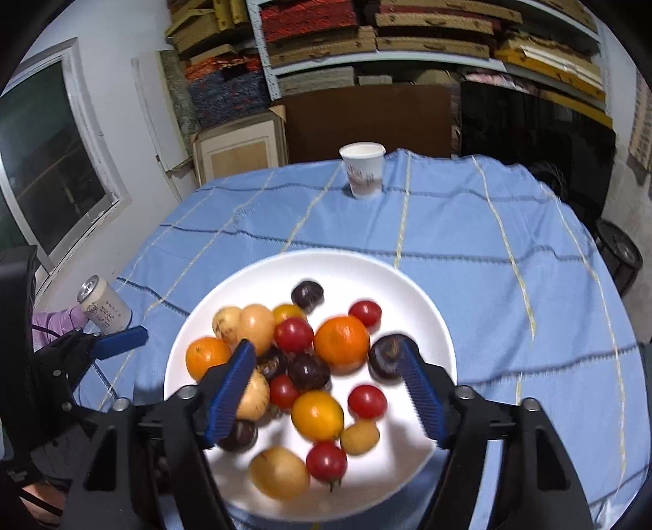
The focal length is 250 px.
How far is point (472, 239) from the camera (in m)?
0.301
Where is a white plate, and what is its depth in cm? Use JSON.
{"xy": [349, 277], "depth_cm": 26.0}
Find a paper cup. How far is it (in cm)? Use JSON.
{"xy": [363, 159], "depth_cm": 35.2}
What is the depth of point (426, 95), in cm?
85.5
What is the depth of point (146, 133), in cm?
96.9
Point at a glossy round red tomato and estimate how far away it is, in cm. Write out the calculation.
Location: (293, 335)
Endpoints: (274, 335), (313, 335)
Apparent size = 313 - 274 = 39 px
Physical size ≈ 3.0 cm
Depth = focal length × physical size / apparent size = 250 × 3.0 / 39 = 19.2 cm
